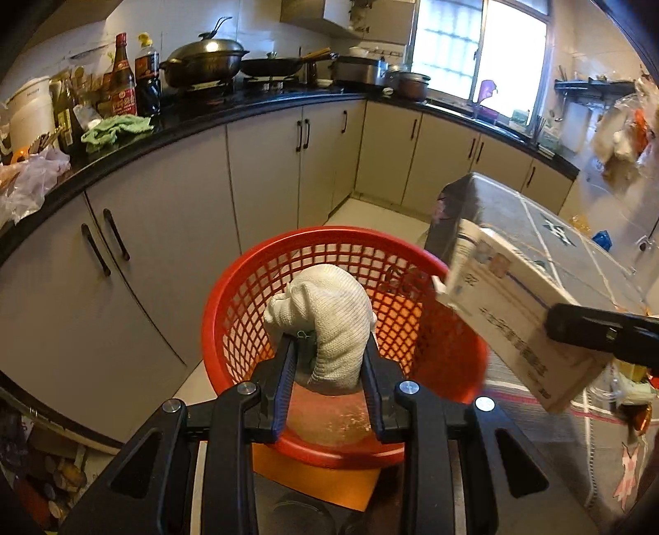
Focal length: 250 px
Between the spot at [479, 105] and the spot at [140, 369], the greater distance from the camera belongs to the spot at [479, 105].
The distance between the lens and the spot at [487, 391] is 14 centimeters.
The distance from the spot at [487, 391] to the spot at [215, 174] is 70 centimeters.
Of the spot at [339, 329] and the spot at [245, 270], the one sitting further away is the spot at [245, 270].
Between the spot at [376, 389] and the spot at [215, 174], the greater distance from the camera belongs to the spot at [215, 174].
